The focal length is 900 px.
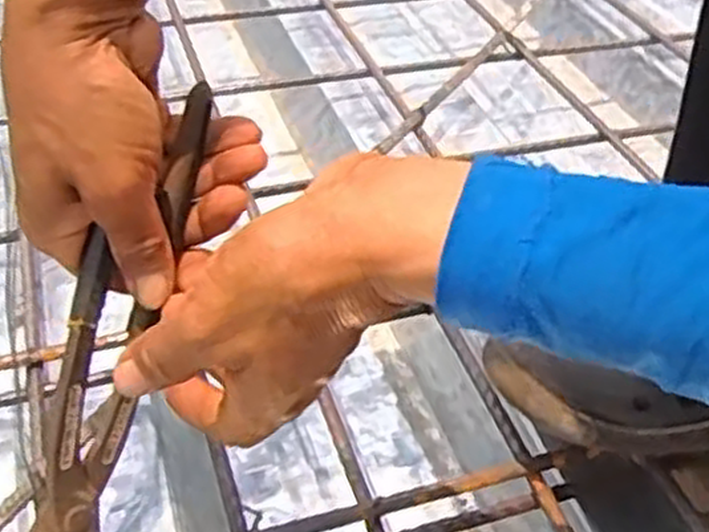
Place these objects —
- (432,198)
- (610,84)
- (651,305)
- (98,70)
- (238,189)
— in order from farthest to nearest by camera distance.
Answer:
(610,84) > (238,189) > (98,70) > (432,198) > (651,305)

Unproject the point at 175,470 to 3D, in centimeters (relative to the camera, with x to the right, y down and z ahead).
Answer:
(-9.7, 11.0, 49.4)

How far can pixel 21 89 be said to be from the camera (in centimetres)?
33.9

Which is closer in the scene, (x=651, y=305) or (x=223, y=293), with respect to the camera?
(x=651, y=305)

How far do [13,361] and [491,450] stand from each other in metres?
0.278

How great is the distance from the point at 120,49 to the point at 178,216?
79mm

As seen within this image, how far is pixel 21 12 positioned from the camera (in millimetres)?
328

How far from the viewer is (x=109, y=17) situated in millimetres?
343

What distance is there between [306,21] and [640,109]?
1.119ft

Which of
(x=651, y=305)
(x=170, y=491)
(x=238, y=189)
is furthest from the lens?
(x=170, y=491)

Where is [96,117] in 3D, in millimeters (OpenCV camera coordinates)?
(-98, -57, 339)

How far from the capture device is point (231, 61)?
38.80 inches

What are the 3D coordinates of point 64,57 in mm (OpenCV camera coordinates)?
(-108, -78, 332)

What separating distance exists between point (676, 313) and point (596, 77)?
69.0 centimetres

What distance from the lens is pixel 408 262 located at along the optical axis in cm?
27.7

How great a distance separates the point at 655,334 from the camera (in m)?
0.261

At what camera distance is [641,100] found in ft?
2.785

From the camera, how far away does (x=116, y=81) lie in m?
0.342

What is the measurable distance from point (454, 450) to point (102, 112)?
33.0 cm

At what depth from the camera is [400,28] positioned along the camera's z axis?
3.029 ft

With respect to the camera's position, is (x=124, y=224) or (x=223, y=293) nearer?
(x=223, y=293)

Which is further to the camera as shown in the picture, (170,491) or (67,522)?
(170,491)

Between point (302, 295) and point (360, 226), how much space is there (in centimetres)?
2.9
